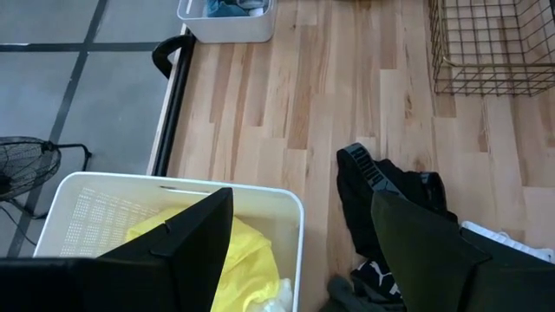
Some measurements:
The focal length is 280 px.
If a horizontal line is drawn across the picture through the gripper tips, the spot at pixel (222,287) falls below it.
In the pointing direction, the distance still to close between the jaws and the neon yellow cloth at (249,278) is 0.217 m.
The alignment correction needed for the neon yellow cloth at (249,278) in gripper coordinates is 0.053 m left and 0.239 m down.
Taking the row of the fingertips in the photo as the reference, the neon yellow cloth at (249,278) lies below it.
